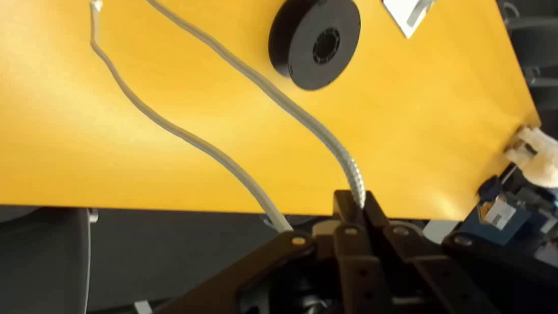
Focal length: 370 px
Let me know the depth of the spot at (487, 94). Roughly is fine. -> 1575 mm
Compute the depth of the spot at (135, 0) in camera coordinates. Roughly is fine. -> 563 mm
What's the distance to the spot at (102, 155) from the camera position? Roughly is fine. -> 662 mm
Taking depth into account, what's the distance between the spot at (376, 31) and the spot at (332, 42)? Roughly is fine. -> 174 mm
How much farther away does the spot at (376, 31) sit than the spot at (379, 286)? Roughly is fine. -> 838 mm
